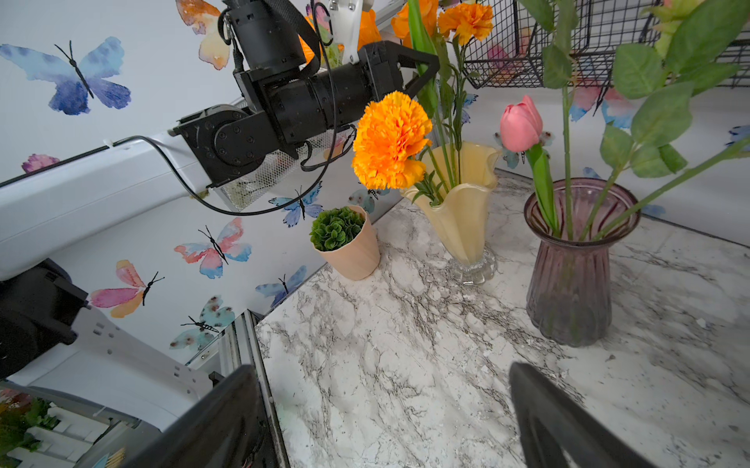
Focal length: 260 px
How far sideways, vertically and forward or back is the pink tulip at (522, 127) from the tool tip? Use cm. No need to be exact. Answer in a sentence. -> Head 13 cm to the right, 6 cm up and 19 cm forward.
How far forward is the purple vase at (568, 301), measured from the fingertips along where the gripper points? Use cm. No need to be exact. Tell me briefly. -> Approx. 19 cm.
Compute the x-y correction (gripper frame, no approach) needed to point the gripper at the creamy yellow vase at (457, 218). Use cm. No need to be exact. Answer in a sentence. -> The alignment correction needed for the creamy yellow vase at (457, 218) in gripper coordinates is 11 cm to the right and 6 cm down.
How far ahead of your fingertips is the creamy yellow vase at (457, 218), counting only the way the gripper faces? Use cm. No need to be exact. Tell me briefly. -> 28 cm along the approach axis.
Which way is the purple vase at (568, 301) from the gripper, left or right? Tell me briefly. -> Right, I think.
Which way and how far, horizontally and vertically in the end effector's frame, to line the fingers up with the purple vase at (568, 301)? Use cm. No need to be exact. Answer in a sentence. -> To center the purple vase at (568, 301) on the tool axis, the gripper moves 23 cm to the right and 12 cm down.
